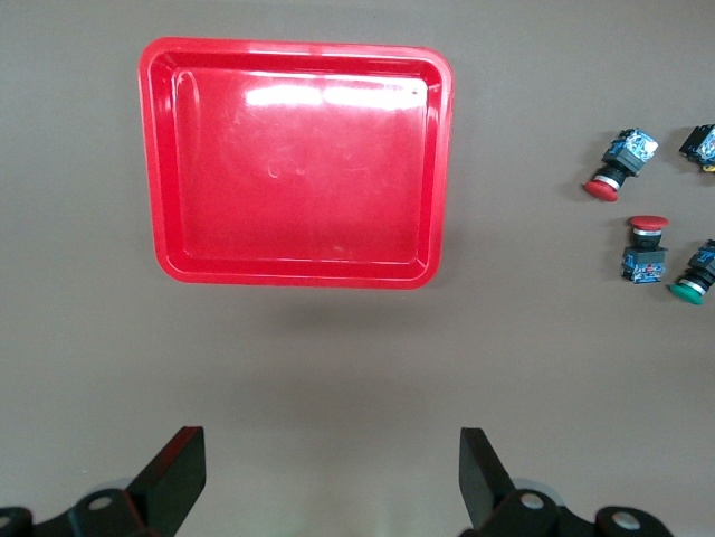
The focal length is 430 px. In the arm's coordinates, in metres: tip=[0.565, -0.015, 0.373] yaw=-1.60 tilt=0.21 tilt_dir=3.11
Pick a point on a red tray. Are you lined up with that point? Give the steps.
Red tray: pixel (296, 156)
Where the gripper would land: (352, 231)
Gap right in the image ≈ -0.063 m
Gap up in the image ≈ 0.090 m
Image right, in the arm's axes = (cos(yaw), sin(yaw)) = (cos(-1.60), sin(-1.60)) = (-0.029, -1.000)
Image up, in the arm's axes = (-sin(yaw), cos(yaw)) = (1.000, -0.029)
Move = gap right × image right + gap up × image up = -0.063 × (-0.029, -1.000) + 0.090 × (1.000, -0.029) = (0.092, 0.060) m
Target = tip + move = (0.565, -0.015) + (0.092, 0.060) = (0.657, 0.045) m
Distance to move = √(0.092² + 0.060²) = 0.110 m
Lined up (within 0.02 m)? 0.110 ≥ 0.02, so no
